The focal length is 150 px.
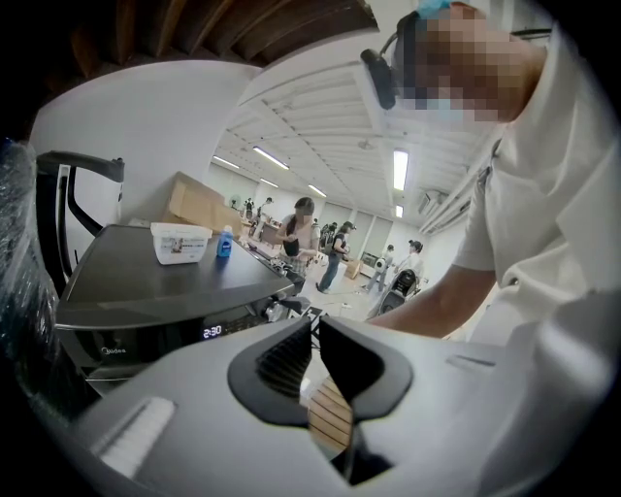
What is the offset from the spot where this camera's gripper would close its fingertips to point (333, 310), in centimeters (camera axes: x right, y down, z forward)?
(35.3, 113.0, 241.4)

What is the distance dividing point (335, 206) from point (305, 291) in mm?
3142

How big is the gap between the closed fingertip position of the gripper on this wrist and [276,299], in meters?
0.34

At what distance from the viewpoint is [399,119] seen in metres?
1.30

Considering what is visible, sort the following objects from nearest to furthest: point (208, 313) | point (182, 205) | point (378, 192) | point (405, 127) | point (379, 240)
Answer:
point (208, 313)
point (182, 205)
point (405, 127)
point (378, 192)
point (379, 240)

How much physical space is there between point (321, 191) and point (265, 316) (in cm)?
473.9

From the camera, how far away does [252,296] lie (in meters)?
0.34

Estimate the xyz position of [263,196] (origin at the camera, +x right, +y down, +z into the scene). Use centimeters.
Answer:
(-170.1, -166.2, 470.2)

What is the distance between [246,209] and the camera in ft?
14.57

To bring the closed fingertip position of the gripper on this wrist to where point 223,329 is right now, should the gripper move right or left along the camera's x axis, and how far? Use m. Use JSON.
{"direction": "left", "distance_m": 0.206}

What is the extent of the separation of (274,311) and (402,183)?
9.026ft

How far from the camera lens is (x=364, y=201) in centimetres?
466.1

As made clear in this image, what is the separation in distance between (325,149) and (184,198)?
2953 mm

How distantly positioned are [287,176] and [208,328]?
5.12m

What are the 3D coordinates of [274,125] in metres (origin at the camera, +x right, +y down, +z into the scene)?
(-0.770, -2.345, 2.347)

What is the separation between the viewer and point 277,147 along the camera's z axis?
3375 millimetres

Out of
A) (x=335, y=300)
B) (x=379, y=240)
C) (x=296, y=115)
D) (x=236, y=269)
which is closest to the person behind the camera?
(x=236, y=269)

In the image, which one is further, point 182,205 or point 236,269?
point 182,205

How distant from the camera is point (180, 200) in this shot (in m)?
0.69

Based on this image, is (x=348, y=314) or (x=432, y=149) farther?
(x=348, y=314)

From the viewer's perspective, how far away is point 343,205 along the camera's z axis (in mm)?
4791

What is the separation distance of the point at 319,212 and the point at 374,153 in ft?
9.39

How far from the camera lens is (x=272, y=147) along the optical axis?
3.46 metres

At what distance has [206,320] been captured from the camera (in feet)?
0.75

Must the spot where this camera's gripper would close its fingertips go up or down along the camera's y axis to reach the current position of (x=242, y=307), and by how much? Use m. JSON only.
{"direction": "down", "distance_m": 0.089}

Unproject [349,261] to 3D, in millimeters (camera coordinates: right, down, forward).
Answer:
(1144, 514, 4515)
